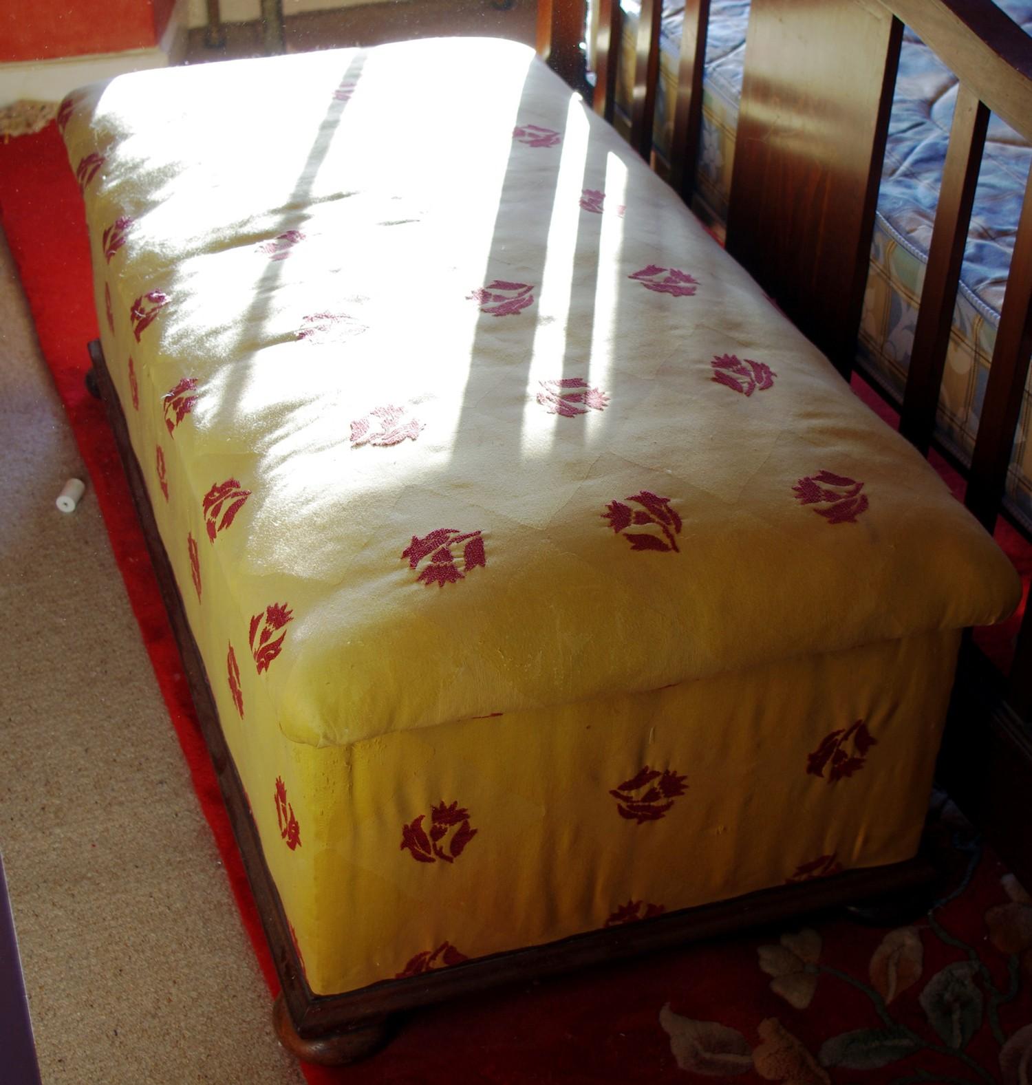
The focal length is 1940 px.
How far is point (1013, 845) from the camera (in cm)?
169.6
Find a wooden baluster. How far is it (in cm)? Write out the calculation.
Location: (942, 269)
Edges: (916, 445), (971, 90)
Apparent span = √((971 − 916)² + (445 − 90)²) = 359 px
Actual span ≈ 30.4 cm
Distance from the camera = focal length × actual span ÷ apparent span = 1940 × 30.4 ÷ 359 = 164.3 cm
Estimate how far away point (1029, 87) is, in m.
1.475
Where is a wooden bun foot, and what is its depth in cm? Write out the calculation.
Location: (331, 1041)
Edges: (276, 1033), (385, 1044)
Apparent span = √((385 − 276)² + (1044 − 1033)²) = 110 px
Actual span ≈ 8.9 cm
Distance from the camera = focal length × actual span ÷ apparent span = 1940 × 8.9 ÷ 110 = 157.0 cm
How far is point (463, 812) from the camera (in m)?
1.496
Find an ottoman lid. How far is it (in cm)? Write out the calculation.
Location: (479, 397)
Edges: (69, 143), (1000, 618)
Apparent span = √((1000 − 69)² + (618 − 143)²) = 1045 px
Actual span ≈ 87.2 cm
Distance from the camera = focal length × actual span ÷ apparent span = 1940 × 87.2 ÷ 1045 = 161.9 cm
